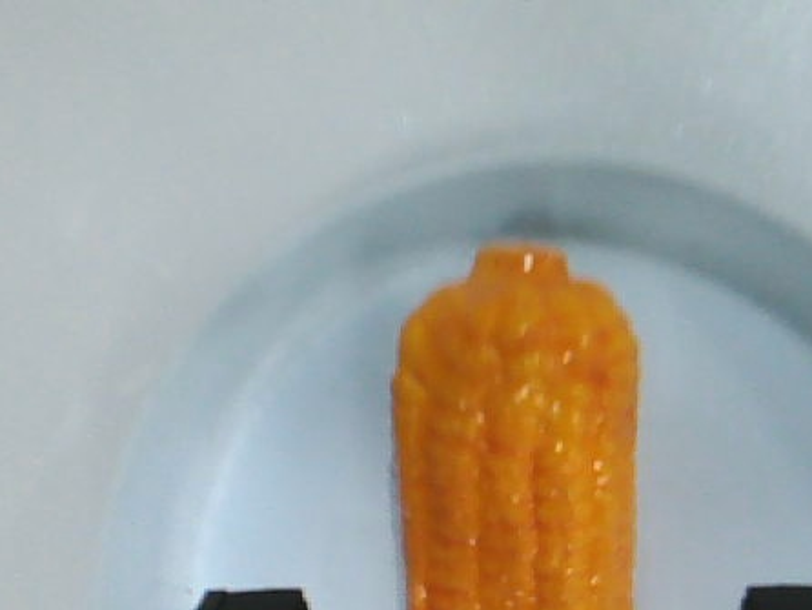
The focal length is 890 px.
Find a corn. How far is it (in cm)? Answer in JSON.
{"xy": [516, 377], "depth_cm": 14.9}
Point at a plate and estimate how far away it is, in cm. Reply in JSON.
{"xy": [811, 447], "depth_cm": 18.5}
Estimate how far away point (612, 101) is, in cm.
18.5
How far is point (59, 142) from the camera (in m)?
0.198
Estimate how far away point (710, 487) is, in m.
0.187
